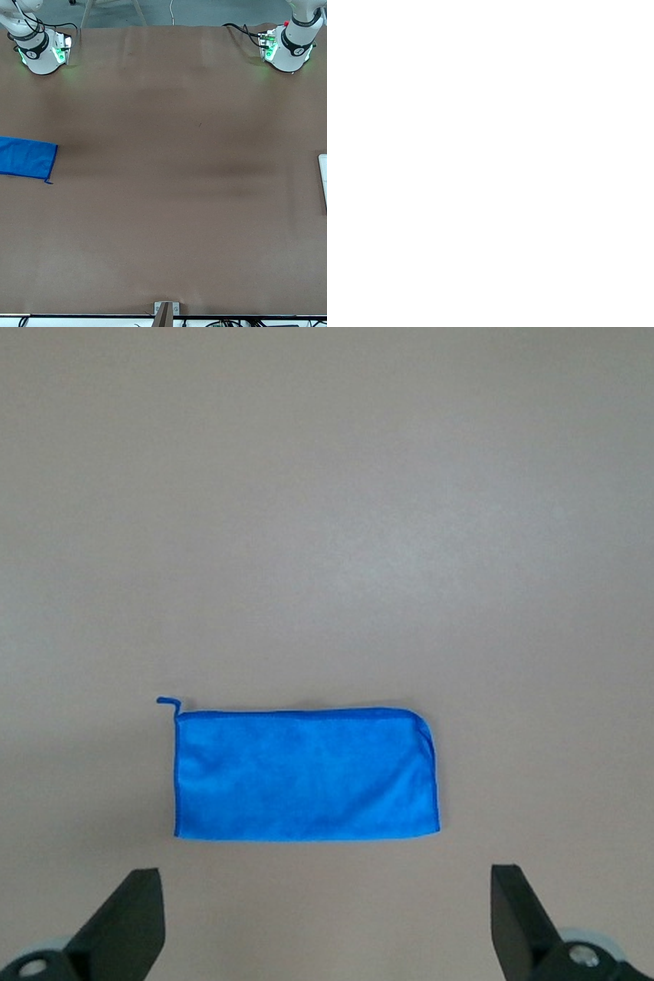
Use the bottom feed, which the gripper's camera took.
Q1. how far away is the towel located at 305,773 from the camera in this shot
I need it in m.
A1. Maybe 0.637 m.

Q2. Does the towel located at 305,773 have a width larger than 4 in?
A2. yes

